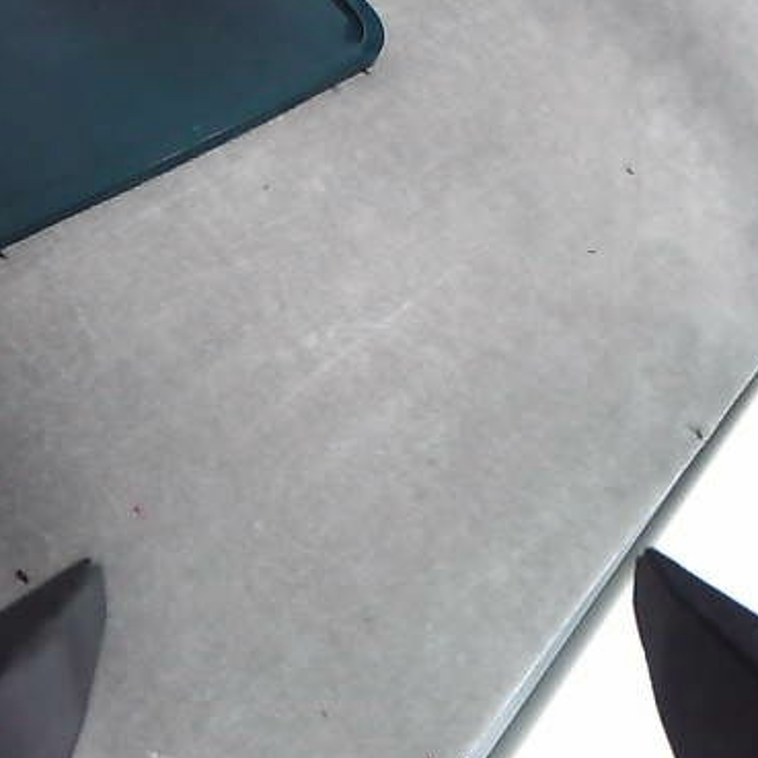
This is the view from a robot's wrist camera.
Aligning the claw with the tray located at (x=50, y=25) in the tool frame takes 14cm left and 6cm up.
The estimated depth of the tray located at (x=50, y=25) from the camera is 41cm.
